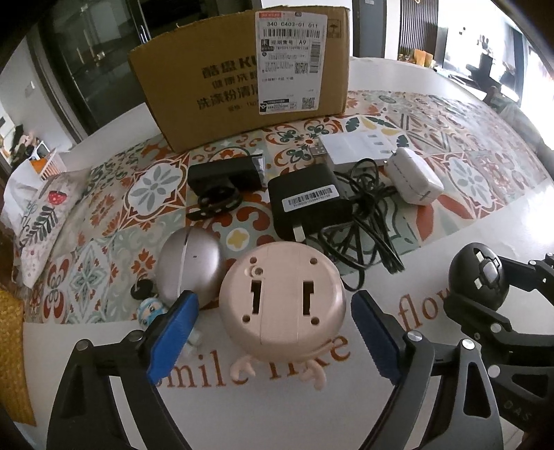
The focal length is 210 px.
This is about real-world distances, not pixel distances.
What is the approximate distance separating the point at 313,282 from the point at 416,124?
29.2cm

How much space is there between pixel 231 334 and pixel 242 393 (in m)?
0.050

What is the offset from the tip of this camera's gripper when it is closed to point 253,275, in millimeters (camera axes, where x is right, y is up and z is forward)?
(-11, 13, -17)

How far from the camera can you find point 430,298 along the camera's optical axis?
4.78 inches

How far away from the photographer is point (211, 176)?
170 mm

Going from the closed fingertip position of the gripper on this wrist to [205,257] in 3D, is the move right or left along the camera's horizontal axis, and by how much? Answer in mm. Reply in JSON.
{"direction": "left", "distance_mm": 45}

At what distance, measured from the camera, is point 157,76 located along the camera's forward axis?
0.482 feet

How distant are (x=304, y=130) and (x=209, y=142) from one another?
119 mm

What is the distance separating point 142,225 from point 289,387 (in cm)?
19.7

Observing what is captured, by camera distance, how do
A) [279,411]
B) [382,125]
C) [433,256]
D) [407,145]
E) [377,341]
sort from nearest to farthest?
[377,341]
[279,411]
[433,256]
[407,145]
[382,125]

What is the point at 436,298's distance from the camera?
12.0 cm

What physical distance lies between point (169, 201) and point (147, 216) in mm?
29

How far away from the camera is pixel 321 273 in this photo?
11.0cm

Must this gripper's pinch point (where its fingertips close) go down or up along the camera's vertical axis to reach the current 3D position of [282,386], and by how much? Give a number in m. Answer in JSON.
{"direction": "down", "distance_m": 0.060}

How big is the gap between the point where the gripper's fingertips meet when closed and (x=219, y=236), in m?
0.068

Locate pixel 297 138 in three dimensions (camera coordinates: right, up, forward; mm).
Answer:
(26, 110, 224)

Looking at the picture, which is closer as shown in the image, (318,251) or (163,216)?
(318,251)

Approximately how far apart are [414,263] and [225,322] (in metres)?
0.140

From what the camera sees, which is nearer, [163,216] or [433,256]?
[433,256]

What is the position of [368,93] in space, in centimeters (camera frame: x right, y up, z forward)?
(16.4, 24.8, 28.6)

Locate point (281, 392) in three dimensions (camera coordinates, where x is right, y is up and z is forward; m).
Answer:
(0.004, -0.098, 0.107)

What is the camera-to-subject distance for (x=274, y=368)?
0.116 meters

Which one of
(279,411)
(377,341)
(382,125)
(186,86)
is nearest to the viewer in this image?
(377,341)

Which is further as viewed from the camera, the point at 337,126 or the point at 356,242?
the point at 337,126

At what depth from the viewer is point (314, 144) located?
0.215 meters

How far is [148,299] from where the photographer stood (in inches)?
4.89

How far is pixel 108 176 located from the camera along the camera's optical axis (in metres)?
0.258
